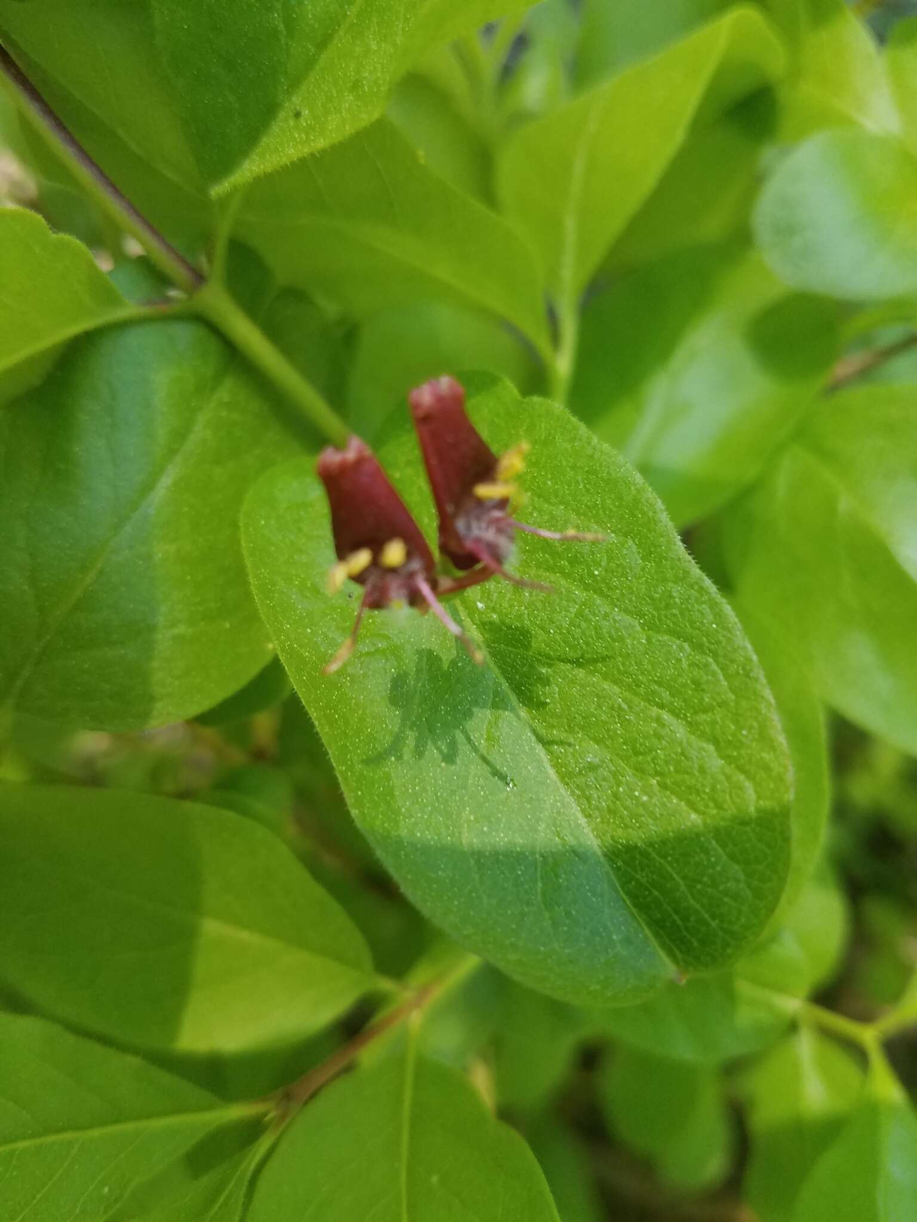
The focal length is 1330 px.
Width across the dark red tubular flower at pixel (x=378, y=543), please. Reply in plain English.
About 7 mm, judging by the image.

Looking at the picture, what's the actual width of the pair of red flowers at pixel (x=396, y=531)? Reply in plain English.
That'd be about 18 mm.

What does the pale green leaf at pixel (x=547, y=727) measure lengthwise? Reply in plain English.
47 mm or so.

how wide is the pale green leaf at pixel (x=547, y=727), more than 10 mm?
Yes.

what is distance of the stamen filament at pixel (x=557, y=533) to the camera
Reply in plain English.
That's 97 mm.

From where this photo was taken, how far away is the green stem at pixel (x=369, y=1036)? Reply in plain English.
That's 128 mm.

